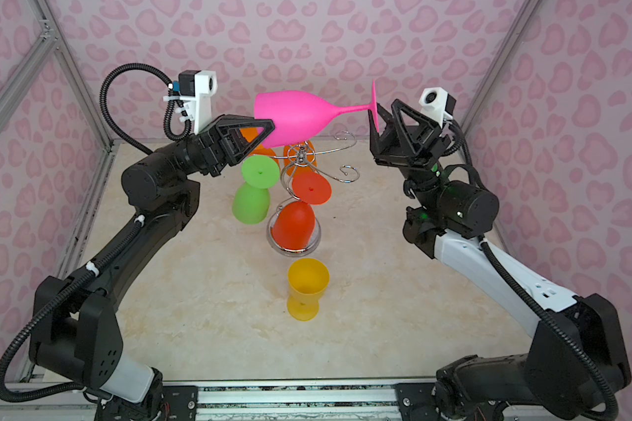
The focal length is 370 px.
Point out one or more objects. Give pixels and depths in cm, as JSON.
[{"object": "yellow plastic wine glass", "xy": [307, 279], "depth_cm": 82.2}, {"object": "green plastic wine glass", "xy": [259, 173], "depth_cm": 71.3}]
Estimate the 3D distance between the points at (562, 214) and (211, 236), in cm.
85.1
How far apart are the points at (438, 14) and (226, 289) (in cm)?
88.2
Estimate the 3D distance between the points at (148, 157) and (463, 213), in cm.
45.1
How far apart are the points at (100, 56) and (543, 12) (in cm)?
113.8
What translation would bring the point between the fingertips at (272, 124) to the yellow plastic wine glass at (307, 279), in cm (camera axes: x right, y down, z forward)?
8.5, 30.6, 30.0
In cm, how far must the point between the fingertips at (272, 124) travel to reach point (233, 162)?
8.0
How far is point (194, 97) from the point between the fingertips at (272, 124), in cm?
11.3
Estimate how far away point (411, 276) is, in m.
0.927
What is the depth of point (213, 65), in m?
1.054
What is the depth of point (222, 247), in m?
0.983
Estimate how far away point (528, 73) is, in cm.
96.0
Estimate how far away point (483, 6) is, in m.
0.929
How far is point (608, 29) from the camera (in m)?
0.742
